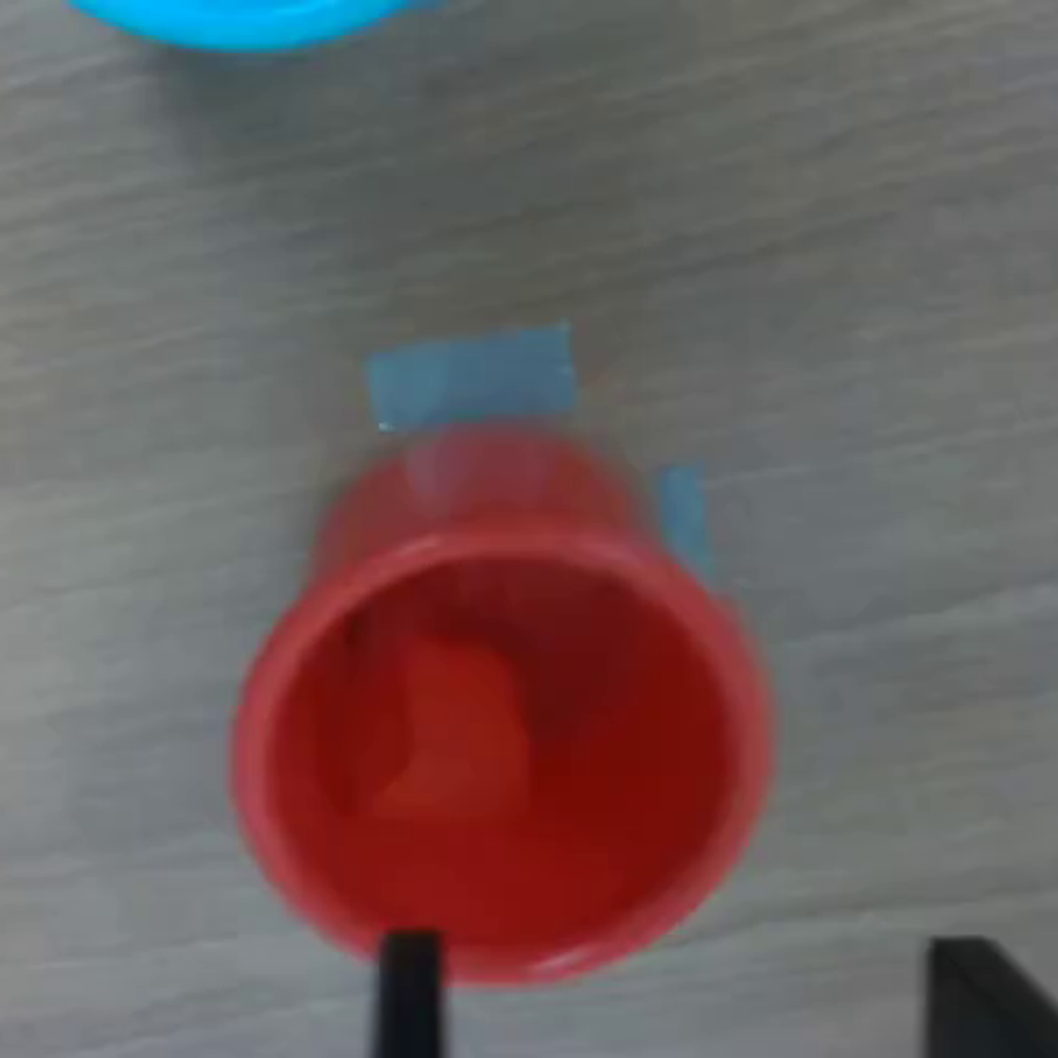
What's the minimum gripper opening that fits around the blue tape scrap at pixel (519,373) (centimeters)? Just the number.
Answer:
1.8
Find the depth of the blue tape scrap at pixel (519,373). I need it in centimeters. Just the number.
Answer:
28.7
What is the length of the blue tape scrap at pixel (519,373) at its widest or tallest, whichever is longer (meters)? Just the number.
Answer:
0.044
